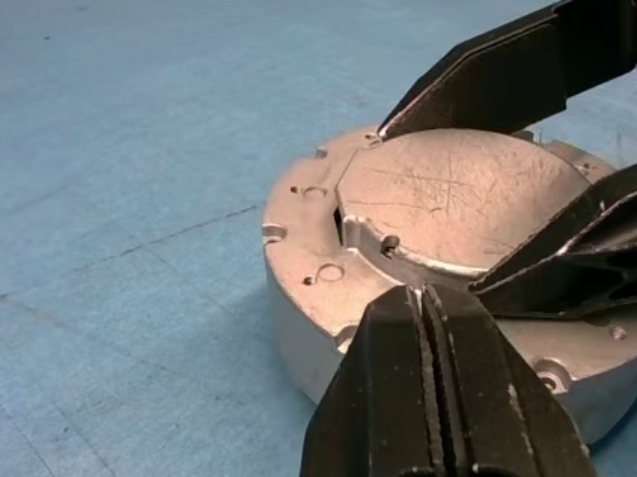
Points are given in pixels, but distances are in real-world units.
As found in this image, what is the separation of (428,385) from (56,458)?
90 mm

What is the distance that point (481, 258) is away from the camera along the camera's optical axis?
0.359 ft

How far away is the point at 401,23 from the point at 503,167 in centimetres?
21.4

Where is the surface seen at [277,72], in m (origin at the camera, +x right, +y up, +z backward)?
(-0.017, 0.073, -0.266)

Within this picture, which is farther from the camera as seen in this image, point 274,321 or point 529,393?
point 274,321

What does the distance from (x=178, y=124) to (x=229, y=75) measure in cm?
4.6

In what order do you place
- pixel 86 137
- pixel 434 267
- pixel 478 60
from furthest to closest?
pixel 86 137, pixel 478 60, pixel 434 267

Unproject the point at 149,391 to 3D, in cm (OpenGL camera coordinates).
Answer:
(-3.7, -3.4, -13.6)

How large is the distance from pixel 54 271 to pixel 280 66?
0.477ft

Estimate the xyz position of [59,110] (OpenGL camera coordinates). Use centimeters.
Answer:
(-9.9, 5.0, -23.7)

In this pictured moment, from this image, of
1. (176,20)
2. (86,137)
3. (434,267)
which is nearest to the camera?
(434,267)

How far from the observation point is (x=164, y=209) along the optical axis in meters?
0.188

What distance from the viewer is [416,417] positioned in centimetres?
6.5

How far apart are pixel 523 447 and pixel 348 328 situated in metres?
0.047

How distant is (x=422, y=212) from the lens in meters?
0.117

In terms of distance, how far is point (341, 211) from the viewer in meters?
0.120

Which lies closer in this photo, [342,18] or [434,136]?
[434,136]

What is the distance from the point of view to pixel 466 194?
0.408 ft

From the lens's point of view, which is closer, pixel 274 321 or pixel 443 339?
pixel 443 339

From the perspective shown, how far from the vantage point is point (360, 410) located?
6.7cm

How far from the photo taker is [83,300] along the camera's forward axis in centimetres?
15.9

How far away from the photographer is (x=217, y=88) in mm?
253

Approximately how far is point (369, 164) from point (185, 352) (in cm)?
6.3
